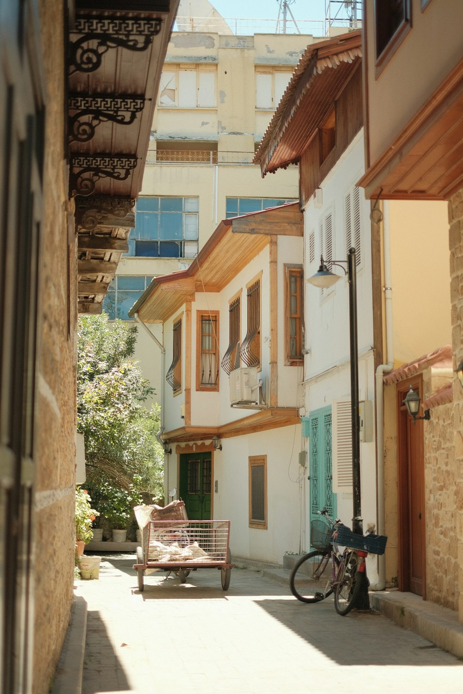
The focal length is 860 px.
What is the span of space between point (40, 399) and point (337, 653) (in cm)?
539

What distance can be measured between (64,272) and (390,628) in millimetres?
5742

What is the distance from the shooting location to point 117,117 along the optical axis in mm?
6117

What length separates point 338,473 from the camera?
1284cm

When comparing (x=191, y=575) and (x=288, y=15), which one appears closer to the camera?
(x=191, y=575)

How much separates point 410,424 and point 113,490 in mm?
12581

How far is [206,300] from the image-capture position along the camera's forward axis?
68.8 feet

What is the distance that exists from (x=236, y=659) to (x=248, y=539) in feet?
37.7

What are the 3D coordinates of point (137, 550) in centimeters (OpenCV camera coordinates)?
(-141, 305, 1287)

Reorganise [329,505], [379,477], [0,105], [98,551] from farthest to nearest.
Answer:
[98,551]
[329,505]
[379,477]
[0,105]

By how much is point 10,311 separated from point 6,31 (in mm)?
695

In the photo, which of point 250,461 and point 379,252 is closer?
point 379,252

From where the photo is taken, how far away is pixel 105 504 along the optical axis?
73.0ft

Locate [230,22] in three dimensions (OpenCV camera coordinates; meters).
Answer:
(-0.03, -14.07, 37.25)

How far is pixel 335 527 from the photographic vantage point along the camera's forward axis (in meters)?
10.8

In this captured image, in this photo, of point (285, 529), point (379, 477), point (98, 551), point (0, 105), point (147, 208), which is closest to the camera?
point (0, 105)

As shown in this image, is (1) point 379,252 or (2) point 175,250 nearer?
(1) point 379,252

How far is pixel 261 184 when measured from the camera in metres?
32.8

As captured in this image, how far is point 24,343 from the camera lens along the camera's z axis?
262 cm

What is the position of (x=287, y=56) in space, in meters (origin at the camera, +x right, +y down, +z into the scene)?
(2.24, -11.56, 34.22)

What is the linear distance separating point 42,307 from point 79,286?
7.75m

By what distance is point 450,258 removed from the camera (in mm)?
8531

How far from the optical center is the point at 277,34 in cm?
3441
